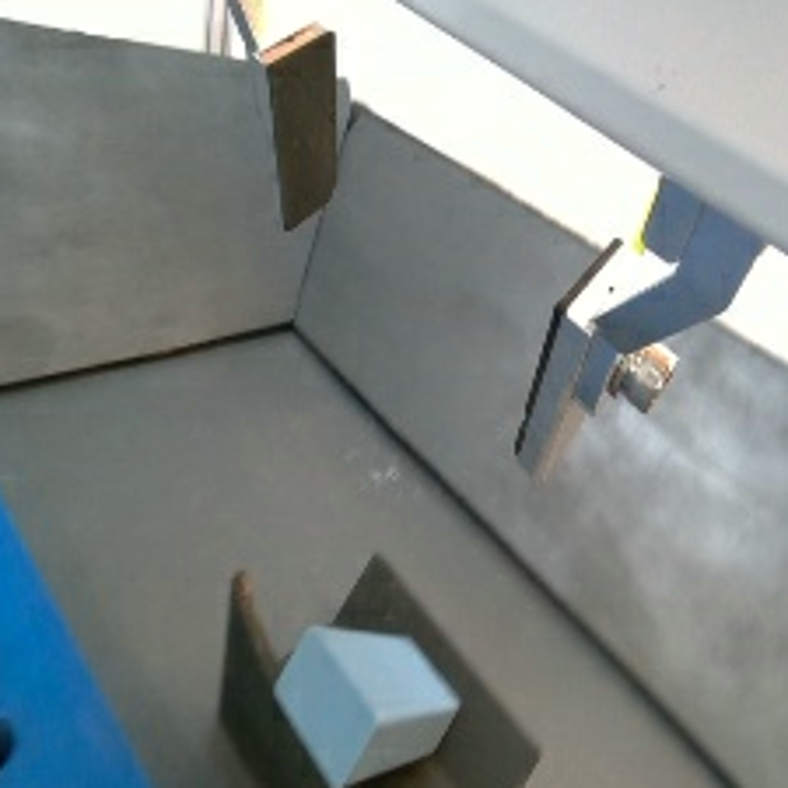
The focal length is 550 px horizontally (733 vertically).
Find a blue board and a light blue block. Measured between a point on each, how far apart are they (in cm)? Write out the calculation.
Blue board: pixel (36, 765), depth ≈ 19.2 cm
Light blue block: pixel (362, 705), depth ≈ 20.0 cm
Gap across the image ≈ 11.6 cm
Depth gap = 20.0 - 19.2 = 0.8 cm
Straight-line distance = √(gap across the image² + depth gap²) = √(11.6² + 0.8²) = 11.6 cm
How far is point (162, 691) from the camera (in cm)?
27.6
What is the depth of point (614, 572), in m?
0.376
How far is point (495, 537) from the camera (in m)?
0.418
